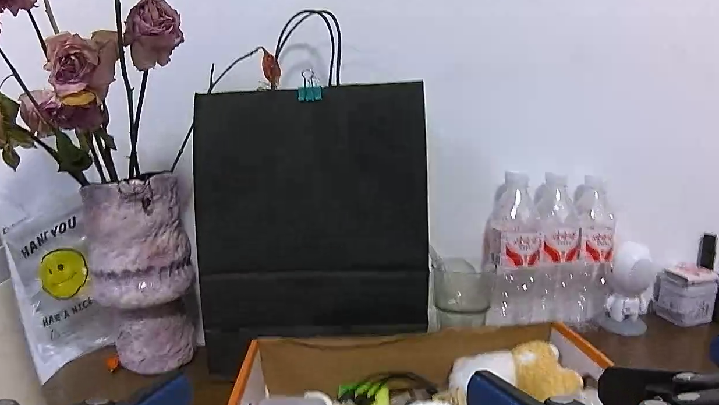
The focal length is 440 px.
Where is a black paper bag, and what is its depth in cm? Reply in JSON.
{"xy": [311, 196], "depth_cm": 45.2}
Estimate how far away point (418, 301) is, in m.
0.47
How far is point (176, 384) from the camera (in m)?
0.13
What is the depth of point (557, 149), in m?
0.53
